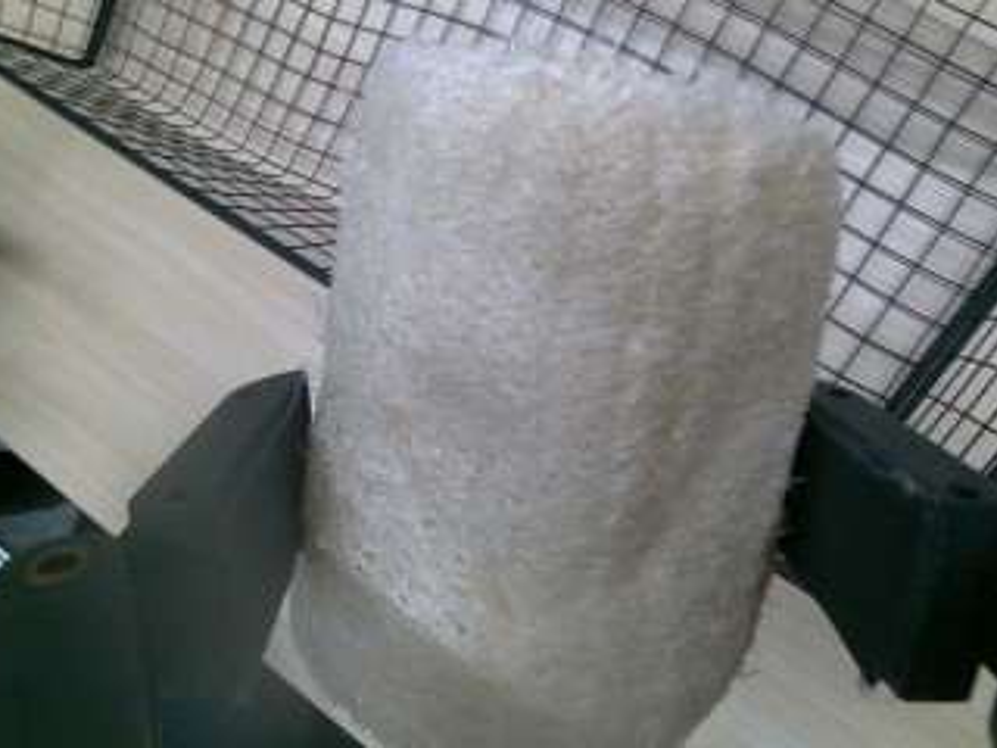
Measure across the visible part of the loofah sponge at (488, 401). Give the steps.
True size ≈ 5.4 cm
Endpoints: (322, 380), (792, 440)
Size in pixels = √((792 − 322)² + (440 − 380)²) = 474 px
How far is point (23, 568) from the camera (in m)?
0.061
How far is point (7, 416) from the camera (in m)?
0.367
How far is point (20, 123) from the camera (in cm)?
34.3
